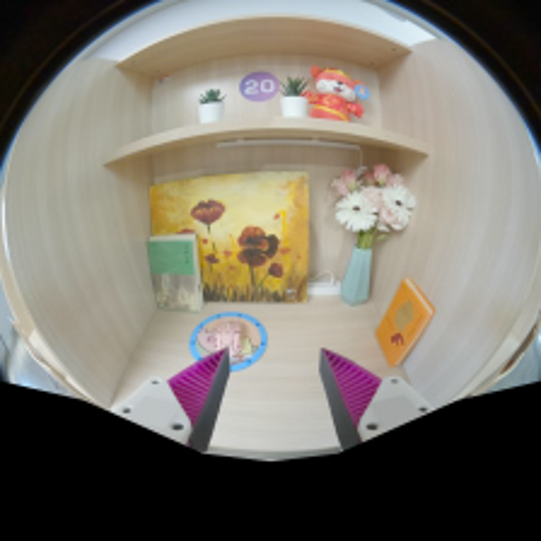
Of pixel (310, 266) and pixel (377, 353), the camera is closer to pixel (377, 353).
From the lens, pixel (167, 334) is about 55.9 centimeters away.
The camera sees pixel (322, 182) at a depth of 58.9 centimeters.
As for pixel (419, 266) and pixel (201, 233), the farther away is pixel (201, 233).
